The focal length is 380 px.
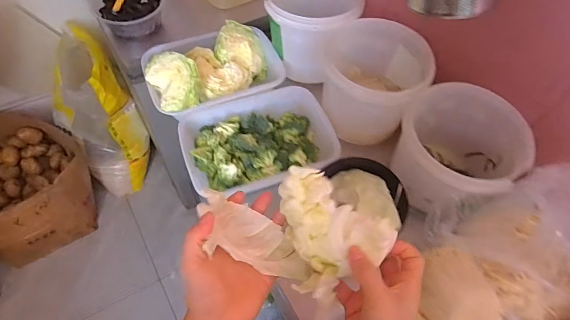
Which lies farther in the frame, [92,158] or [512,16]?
[92,158]

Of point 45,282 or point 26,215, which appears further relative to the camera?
point 45,282

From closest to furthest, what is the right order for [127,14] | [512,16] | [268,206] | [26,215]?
[268,206]
[512,16]
[127,14]
[26,215]

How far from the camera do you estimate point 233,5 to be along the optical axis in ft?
3.323

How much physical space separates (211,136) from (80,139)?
908mm

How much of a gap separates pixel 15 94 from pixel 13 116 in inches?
3.52

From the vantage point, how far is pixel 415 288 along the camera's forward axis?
0.373 meters

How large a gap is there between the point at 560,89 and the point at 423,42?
256 millimetres

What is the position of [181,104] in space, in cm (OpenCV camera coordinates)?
(-21.2, -11.5, 77.5)

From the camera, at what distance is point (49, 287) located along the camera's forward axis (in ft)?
4.691

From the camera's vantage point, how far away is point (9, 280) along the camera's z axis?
1422mm

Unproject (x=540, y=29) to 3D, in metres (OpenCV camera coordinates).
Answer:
(0.410, -0.210, 0.597)

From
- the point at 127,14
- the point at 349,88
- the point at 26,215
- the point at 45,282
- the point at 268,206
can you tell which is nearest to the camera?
the point at 268,206

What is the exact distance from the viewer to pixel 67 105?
129.0cm

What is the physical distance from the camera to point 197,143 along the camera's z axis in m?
0.769

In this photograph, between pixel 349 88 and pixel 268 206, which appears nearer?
pixel 268 206

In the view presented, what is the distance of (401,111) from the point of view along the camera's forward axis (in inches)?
27.68

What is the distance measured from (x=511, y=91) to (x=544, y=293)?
35.2 centimetres

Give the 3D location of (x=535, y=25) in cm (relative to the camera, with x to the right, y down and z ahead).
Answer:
(40.4, -21.7, 59.9)

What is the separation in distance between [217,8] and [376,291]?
89.0cm

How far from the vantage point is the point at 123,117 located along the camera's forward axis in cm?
141.5

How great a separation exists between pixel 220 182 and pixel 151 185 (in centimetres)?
110.3

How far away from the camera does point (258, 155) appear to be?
738 mm
